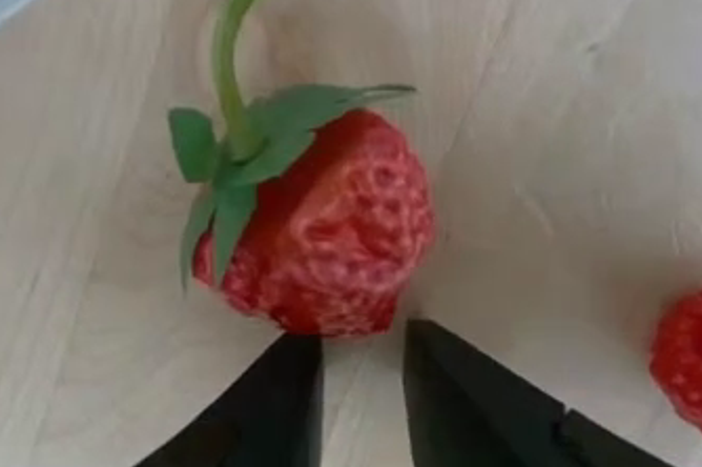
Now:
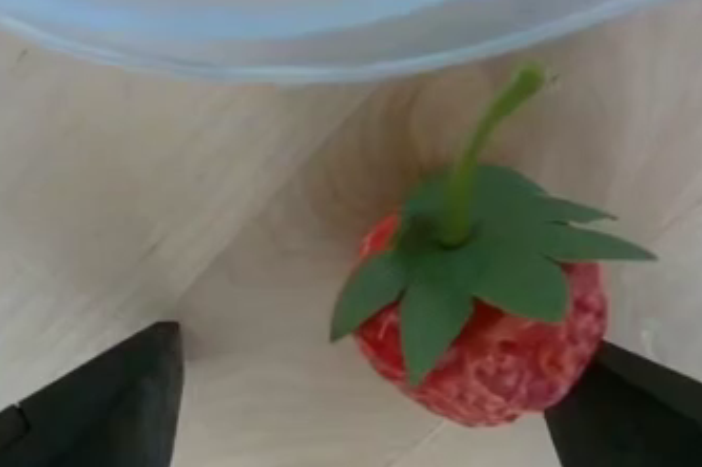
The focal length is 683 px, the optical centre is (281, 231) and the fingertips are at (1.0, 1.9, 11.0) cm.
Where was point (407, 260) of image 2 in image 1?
[216, 189]
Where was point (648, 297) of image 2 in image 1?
[500, 148]
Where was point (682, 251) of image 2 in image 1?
[512, 88]
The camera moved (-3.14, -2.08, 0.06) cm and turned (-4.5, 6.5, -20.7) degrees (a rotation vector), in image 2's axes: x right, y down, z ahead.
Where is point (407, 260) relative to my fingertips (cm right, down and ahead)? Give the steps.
Same point in image 1: (216, 189)
Lens distortion: small
With the camera's turn undone = (216, 189) rotated by (4.5, -6.5, 20.7) degrees = (167, 100)
Shift in x = 167 − 407 = -240 px
Pixels from centre = 167 − 281 = -114 px
Depth = (focal length × move right − pixels from centre × move ahead) ÷ shift = (683 × (-3.14) − (-114) × 0.06) ÷ (-240) = (-2144.62 − (-6.84)) ÷ (-240) = -2137.78 ÷ (-240) = 8.9 cm
Right of the camera = (x − centre x) × depth ÷ focal length = (407 − 281) × 8.9 ÷ 683 = 1.6 cm
Down from the camera = (y − centre y) × depth ÷ focal length = (260 − 231) × 8.9 ÷ 683 = 0.4 cm
From the fingertips = (right, down, depth) − fingertips = (1.6, 0.4, 8.9) − (1.0, 1.9, 11.0) = (0.6, -1.5, -2.1) cm
Would the fingertips close on that exact spot? no
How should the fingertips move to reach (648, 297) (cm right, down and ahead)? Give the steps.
Same point in image 1: (500, 148)
Lens distortion: small
With the camera's turn undone = (500, 148) rotated by (4.5, -6.5, 20.7) degrees = (444, 165)
Shift in x = 444 − 648 = -204 px
Pixels from centre = 444 − 281 = 163 px
Depth = (focal length × move right − pixels from centre × move ahead) ÷ shift = (683 × (-3.14) − 163 × 0.06) ÷ (-204) = (-2144.62 − 9.78) ÷ (-204) = -2154.4 ÷ (-204) = 10.6 cm
Right of the camera = (x − centre x) × depth ÷ focal length = (648 − 281) × 10.6 ÷ 683 = 5.7 cm
Down from the camera = (y − centre y) × depth ÷ focal length = (297 − 231) × 10.6 ÷ 683 = 1.0 cm
From the fingertips = (right, down, depth) − fingertips = (5.7, 1.0, 10.6) − (1.0, 1.9, 11.0) = (4.7, -0.9, -0.4) cm
Would the fingertips close on that exact spot? maybe
